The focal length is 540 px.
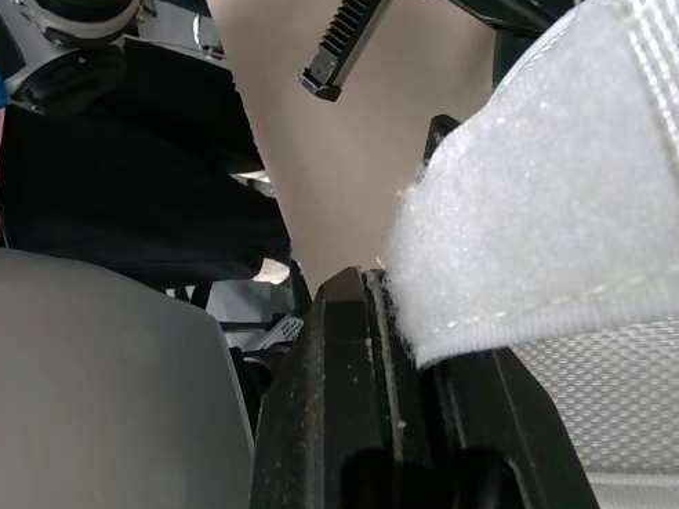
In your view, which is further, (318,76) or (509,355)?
(318,76)

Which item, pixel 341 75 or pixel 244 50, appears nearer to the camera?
pixel 341 75

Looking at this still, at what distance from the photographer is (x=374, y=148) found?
0.220m

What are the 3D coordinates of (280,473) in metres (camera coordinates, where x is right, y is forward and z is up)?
(-0.006, 0.057, -0.023)

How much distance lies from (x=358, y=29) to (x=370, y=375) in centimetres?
12.8

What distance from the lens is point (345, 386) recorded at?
0.061 m

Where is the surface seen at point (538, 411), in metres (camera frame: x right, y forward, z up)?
(0.023, 0.063, -0.018)

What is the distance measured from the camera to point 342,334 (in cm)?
6.6

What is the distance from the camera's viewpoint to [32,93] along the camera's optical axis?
0.270 metres

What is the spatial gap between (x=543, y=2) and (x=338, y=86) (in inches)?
3.08

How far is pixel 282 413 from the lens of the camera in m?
0.062

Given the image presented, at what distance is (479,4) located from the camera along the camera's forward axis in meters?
0.116

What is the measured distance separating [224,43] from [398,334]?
283 mm

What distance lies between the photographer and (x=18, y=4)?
23.8 centimetres

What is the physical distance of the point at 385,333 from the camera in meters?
0.067

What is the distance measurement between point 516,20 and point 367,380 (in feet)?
0.287
